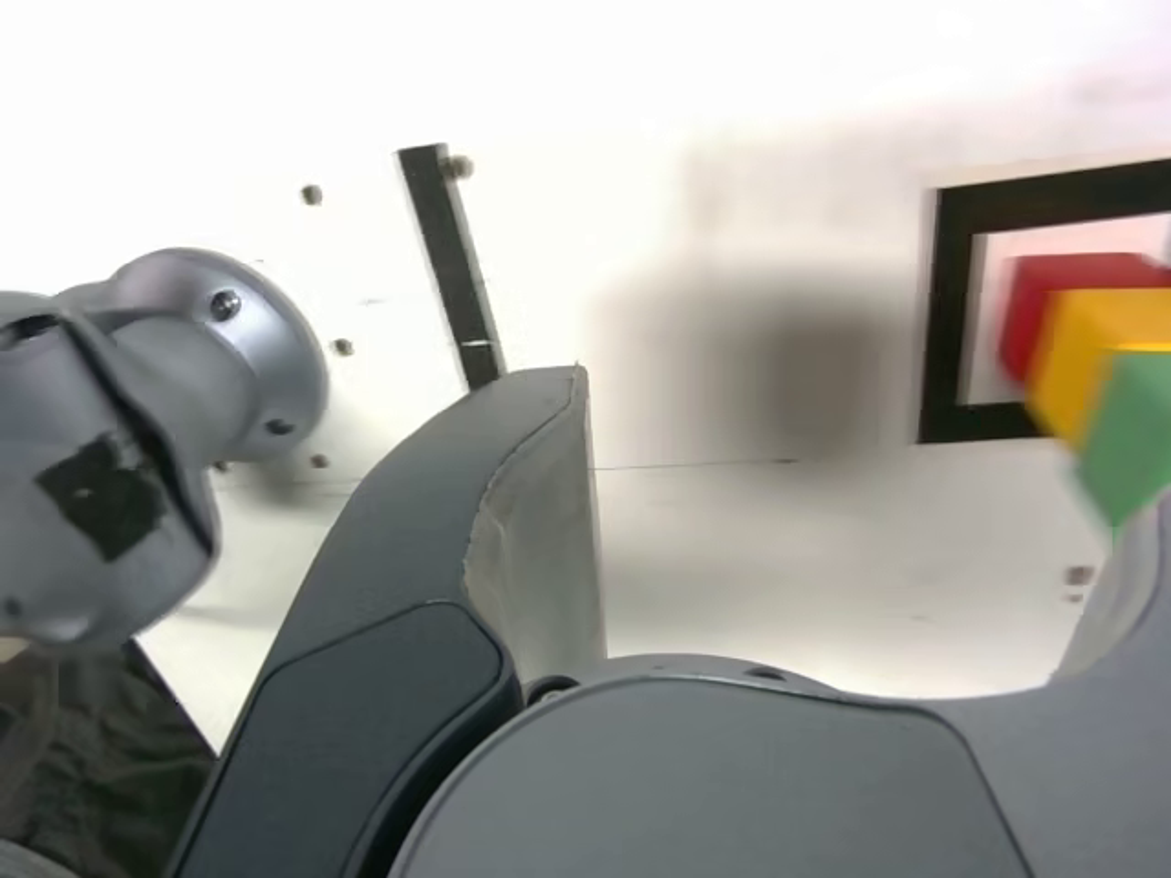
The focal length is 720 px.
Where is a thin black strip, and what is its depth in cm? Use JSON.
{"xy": [436, 202], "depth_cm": 27.6}
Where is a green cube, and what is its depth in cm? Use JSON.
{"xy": [1117, 452], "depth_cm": 19.5}
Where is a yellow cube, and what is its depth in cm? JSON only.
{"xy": [1091, 324], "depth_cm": 20.5}
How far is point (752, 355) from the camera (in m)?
0.29
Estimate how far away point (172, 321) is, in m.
0.29
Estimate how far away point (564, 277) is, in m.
0.28
